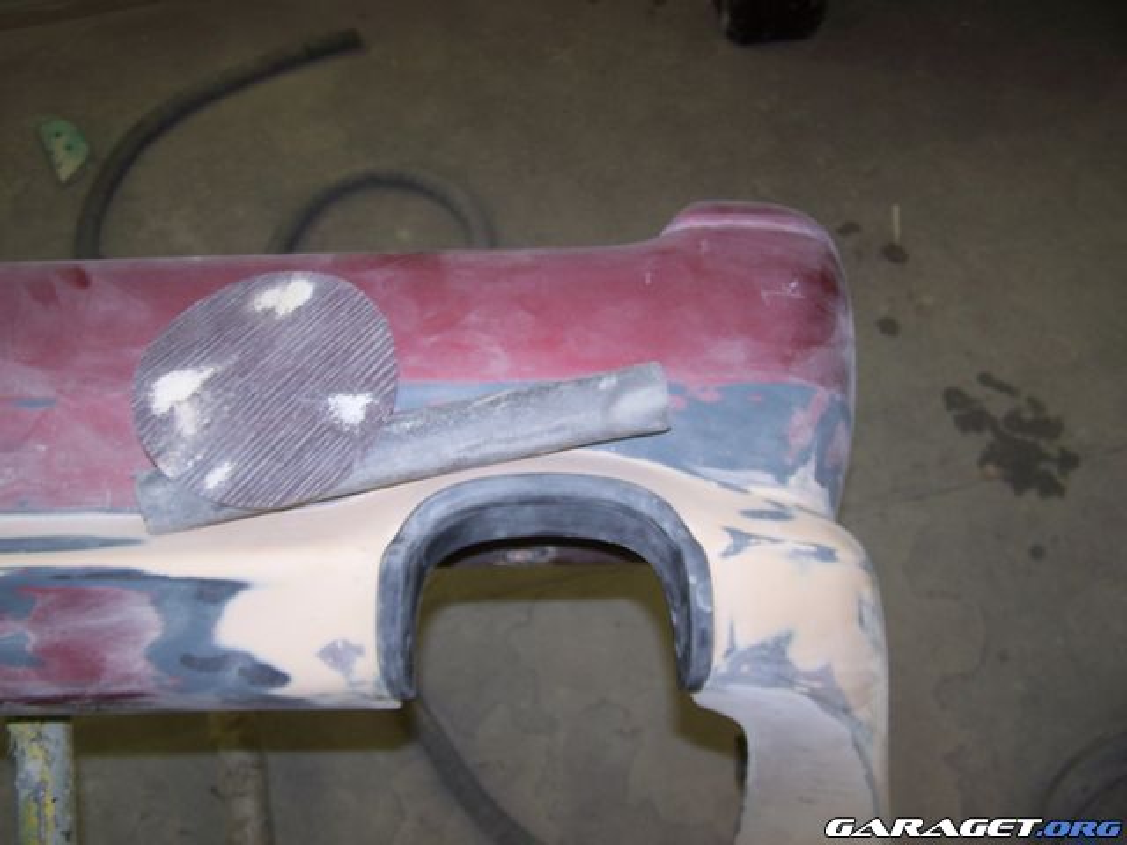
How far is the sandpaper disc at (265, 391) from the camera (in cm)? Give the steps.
Edge pixels: (134, 387), (397, 387)
Physical size ≈ 14.8 cm
Size in the image = 397 - 134 = 263 px
Focal length ≈ 1240 px
Depth = focal length * physical size / size in the image = 1240 * 14.8 / 263 = 69.8 cm
